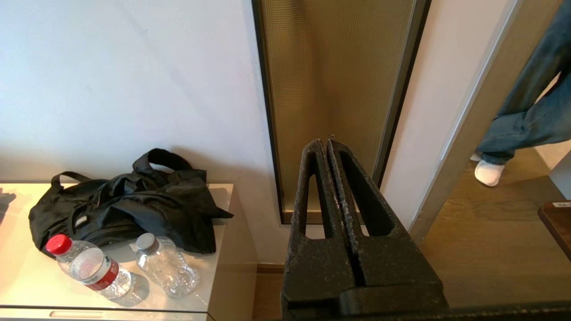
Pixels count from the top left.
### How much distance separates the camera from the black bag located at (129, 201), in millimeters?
about 581 mm

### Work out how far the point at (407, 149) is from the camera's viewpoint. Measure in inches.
about 21.2 in

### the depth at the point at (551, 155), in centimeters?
about 159.3 cm

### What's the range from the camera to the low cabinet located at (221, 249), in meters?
about 0.706 m

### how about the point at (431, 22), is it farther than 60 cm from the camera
no

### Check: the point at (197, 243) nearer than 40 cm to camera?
no

